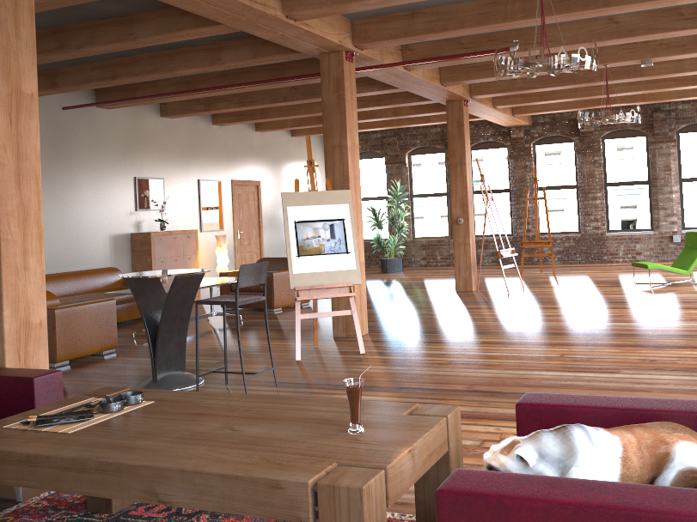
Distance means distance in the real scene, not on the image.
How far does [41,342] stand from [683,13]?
707 cm

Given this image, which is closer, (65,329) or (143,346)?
(65,329)

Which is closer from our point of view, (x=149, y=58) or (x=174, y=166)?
(x=149, y=58)

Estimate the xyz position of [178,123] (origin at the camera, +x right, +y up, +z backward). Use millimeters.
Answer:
(-2948, 2393, -13183)

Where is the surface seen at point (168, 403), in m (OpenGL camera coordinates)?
(-0.75, -0.59, -3.29)

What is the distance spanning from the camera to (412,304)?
10.9m

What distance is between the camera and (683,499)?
70.7 inches

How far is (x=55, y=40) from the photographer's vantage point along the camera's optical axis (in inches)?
307

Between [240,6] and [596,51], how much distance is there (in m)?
2.89

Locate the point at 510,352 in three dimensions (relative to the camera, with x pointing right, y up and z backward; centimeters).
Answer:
(146, -82, -690)

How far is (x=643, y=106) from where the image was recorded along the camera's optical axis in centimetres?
1525

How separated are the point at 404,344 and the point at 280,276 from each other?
3.75 metres

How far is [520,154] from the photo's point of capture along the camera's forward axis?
16.4 metres

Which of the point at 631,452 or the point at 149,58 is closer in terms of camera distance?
the point at 631,452

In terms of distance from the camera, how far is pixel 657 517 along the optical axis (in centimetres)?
174

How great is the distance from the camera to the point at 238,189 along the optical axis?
585 inches

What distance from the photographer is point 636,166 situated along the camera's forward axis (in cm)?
1560

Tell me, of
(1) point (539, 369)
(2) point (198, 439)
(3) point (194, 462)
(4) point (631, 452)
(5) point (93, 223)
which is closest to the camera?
(4) point (631, 452)

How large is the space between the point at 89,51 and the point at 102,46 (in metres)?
0.24

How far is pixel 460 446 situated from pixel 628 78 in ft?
30.8

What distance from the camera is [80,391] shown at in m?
6.31

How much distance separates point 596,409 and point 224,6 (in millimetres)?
4781

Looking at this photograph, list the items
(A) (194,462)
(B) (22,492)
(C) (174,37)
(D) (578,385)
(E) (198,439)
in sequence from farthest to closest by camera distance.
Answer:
(C) (174,37), (D) (578,385), (B) (22,492), (E) (198,439), (A) (194,462)
